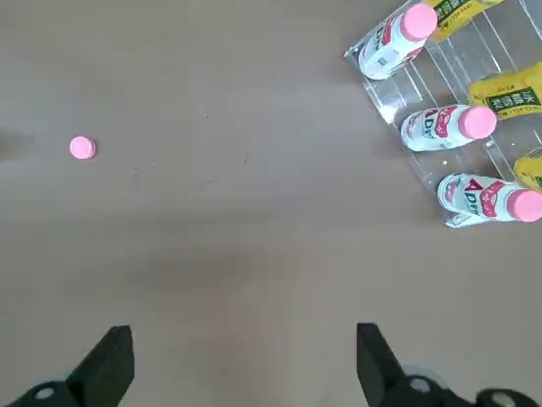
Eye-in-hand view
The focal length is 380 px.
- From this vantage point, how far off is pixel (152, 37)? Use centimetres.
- It's 63.3 centimetres away.
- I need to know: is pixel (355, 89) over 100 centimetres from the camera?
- nope
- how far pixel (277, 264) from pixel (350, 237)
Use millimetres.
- ~138 millimetres
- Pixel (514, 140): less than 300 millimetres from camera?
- nope
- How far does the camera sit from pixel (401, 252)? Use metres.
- Roughly 0.681 metres from the viewpoint.
